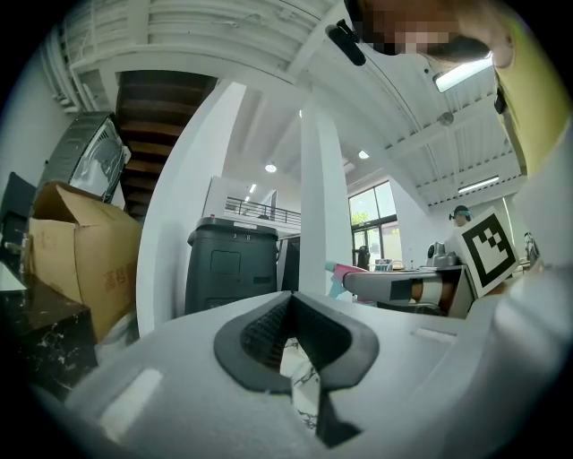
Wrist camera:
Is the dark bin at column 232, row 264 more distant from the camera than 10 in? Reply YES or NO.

YES

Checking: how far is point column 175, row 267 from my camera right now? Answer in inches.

~28.2 in

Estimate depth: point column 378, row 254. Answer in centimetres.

~515.2 cm

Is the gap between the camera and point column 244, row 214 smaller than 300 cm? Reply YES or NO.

NO

